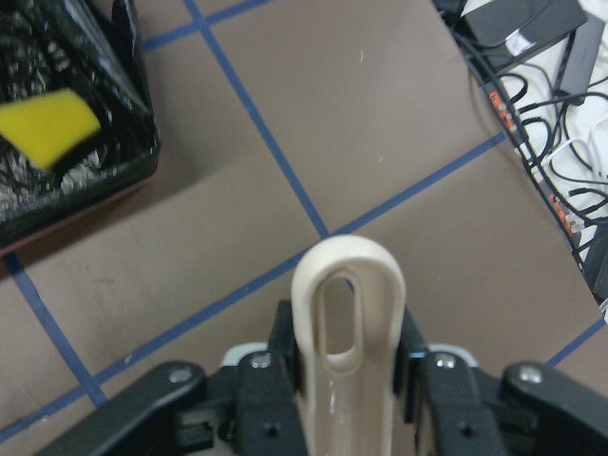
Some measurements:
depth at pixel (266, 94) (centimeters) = 40.0
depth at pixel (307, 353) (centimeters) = 13.1
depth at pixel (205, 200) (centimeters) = 37.4
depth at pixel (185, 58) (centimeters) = 38.6
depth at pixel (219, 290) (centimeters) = 36.8
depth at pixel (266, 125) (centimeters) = 39.6
